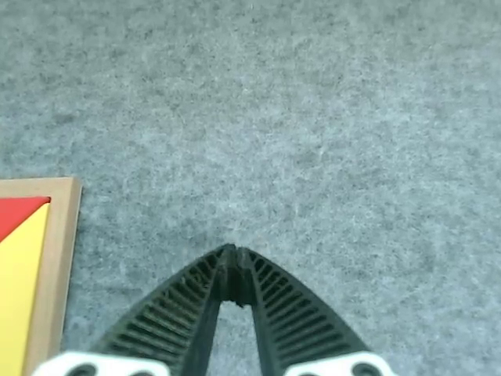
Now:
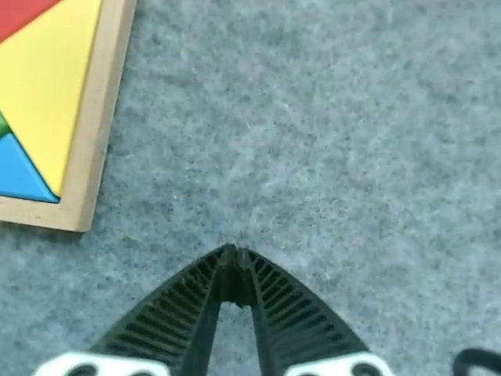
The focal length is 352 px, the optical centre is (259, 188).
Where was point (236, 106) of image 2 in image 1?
hidden
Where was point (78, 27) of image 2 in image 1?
[25, 258]
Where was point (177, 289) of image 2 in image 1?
on the gripper
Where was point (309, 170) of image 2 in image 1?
[247, 362]
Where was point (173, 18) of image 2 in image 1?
[111, 230]
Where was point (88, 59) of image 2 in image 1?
[35, 289]
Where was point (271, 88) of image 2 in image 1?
hidden
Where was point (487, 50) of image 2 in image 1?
[384, 224]
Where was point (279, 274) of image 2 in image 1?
on the gripper
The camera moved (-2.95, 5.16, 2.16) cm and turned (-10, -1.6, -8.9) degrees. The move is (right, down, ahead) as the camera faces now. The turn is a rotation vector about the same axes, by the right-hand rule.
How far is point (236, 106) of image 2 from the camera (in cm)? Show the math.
In image 1: hidden, so can't triangulate
Depth by eye ≈ 14.2 cm
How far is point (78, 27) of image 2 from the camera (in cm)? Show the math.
In image 1: (25, 258)
Lens distortion: small
Corrected for the turn = (25, 258) rotated by (10, 1.6, 8.9) degrees = (38, 160)
Shift in y = 160 - 27 = 133 px
Pixels from centre = 160 - 188 = -28 px
Depth = (focal length · move down - pixels from centre · move ahead) / shift = (352 · 5.16 - (-28) · 2.16) / 133 = (1816.32 - (-60.48)) / 133 = 1876.8 / 133 = 14.1 cm
